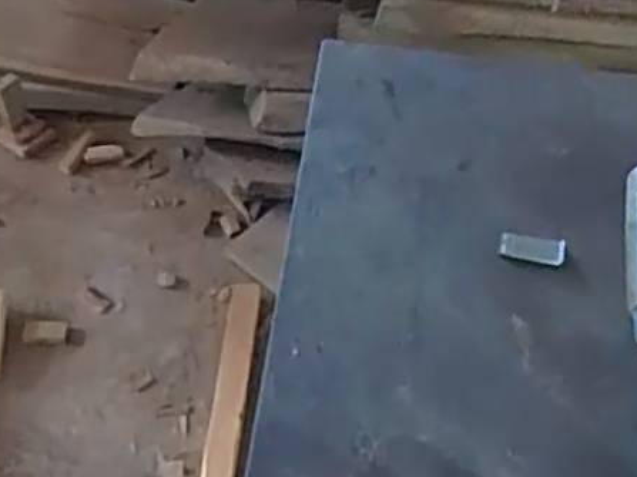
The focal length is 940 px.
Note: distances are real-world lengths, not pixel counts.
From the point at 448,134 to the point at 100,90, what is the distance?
1050 mm

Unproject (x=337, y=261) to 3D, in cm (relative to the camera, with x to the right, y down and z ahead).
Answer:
(1.0, 1.3, 52.2)

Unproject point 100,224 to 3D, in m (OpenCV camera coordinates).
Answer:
(-0.338, -0.022, 1.445)

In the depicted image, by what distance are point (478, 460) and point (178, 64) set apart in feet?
3.571

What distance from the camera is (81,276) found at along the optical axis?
1.372m

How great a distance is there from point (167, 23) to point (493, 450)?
4.107 feet

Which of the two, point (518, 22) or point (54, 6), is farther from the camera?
point (54, 6)

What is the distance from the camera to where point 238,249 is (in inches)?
55.18

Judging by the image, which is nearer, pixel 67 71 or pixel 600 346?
pixel 600 346

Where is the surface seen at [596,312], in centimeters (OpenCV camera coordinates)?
(14.8, 3.9, 50.1)

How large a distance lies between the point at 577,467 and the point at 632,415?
0.040 meters

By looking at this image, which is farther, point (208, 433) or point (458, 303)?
point (208, 433)

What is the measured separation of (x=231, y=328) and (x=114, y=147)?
0.384m

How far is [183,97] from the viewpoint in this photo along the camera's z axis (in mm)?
1459

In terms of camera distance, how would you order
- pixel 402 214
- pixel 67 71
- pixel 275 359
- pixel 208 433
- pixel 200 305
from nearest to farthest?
pixel 275 359 < pixel 402 214 < pixel 208 433 < pixel 200 305 < pixel 67 71

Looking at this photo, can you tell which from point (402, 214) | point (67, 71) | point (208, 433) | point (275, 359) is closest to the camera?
point (275, 359)

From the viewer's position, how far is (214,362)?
1.307m

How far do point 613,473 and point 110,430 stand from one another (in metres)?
0.867

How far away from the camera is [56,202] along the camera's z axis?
1472mm

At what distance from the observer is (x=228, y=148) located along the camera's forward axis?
140.3 centimetres

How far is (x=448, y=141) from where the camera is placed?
585 mm

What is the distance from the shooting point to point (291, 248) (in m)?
0.531

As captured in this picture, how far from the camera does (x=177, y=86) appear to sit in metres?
1.457
